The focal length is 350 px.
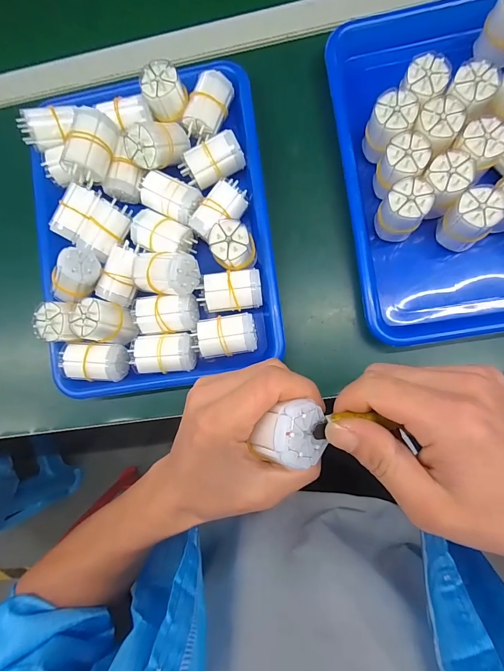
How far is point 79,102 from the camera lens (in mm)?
392

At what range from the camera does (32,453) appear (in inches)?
40.16

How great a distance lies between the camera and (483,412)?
15.4 centimetres

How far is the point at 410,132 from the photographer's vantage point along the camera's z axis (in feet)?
1.013

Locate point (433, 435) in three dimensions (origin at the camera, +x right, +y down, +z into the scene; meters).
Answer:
(0.084, 0.046, 0.157)

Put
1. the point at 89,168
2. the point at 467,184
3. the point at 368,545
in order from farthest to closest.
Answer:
the point at 368,545 > the point at 89,168 > the point at 467,184

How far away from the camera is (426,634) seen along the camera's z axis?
9.71 inches

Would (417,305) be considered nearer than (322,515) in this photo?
Yes

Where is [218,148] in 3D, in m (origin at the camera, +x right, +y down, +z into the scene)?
(-0.033, -0.186, 0.353)

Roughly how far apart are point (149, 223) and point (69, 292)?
0.107 m

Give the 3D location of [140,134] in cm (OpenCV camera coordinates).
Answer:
(-10.6, -19.1, 33.9)

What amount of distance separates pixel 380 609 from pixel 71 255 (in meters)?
0.414

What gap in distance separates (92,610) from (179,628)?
0.414ft

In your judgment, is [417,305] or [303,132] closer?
[417,305]

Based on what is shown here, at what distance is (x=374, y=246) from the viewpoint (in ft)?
1.193

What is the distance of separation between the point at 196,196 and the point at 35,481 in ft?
3.461

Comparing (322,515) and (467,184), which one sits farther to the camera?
(322,515)

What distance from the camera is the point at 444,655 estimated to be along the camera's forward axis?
22.1cm

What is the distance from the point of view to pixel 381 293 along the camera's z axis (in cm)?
35.5

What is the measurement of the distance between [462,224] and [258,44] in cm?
29.9

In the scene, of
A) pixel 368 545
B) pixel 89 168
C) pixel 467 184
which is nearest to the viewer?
pixel 467 184

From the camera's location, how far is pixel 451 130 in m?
0.305

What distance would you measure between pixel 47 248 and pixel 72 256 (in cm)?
6.4
